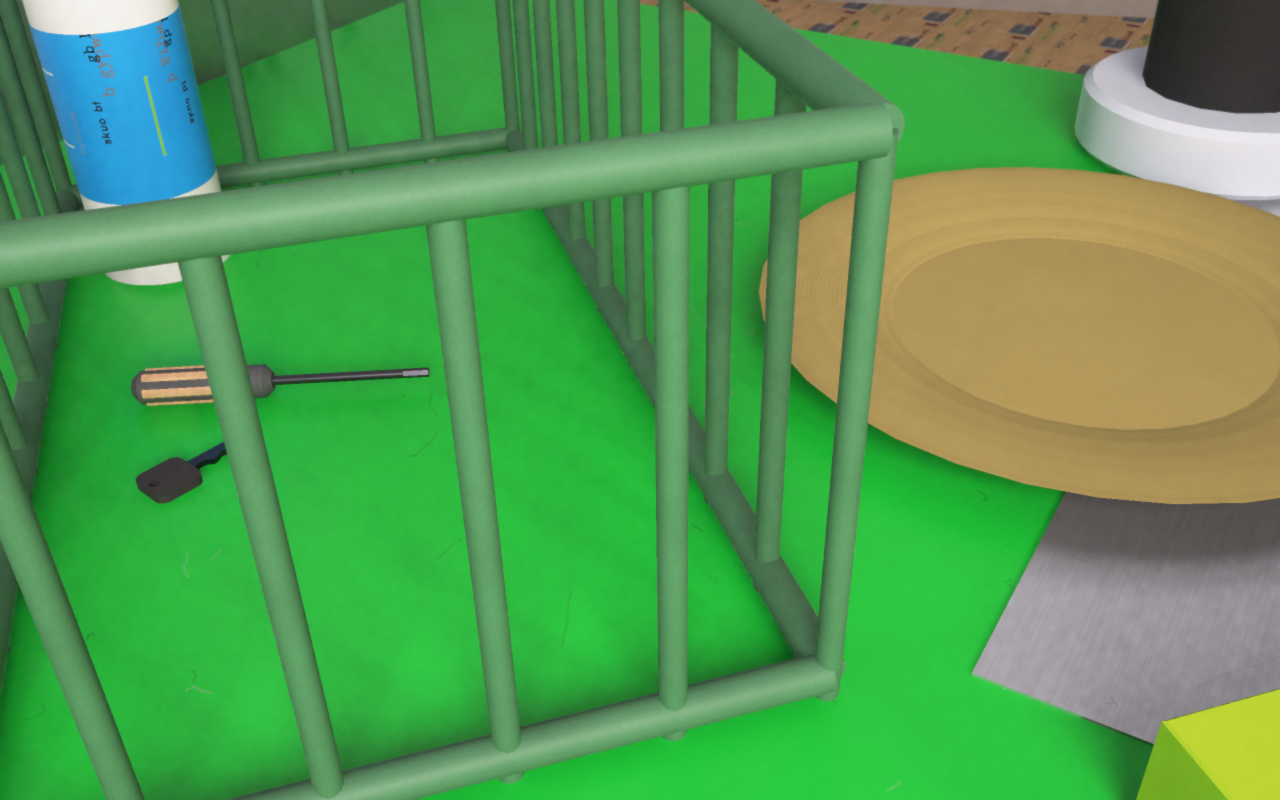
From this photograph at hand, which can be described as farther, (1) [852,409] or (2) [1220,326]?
(2) [1220,326]

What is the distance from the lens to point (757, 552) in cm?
37.9

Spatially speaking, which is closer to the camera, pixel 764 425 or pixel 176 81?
pixel 764 425

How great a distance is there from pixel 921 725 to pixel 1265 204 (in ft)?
1.302

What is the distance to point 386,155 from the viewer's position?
656mm

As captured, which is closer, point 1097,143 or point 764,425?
point 764,425

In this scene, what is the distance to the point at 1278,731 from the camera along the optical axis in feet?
0.946

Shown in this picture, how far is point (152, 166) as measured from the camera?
0.533m

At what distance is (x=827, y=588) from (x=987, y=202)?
12.64 inches

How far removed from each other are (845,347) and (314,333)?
0.302 m

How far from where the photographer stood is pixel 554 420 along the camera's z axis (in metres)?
0.467

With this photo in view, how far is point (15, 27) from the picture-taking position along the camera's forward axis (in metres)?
0.571

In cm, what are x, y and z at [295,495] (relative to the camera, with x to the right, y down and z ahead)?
(-12.1, 3.4, 43.2)

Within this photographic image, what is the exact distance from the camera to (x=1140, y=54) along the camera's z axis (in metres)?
0.687

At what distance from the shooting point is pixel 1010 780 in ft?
1.071

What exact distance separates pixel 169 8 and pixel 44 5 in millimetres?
48

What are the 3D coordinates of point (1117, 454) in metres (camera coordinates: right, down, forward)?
(0.164, 0.019, 0.424)
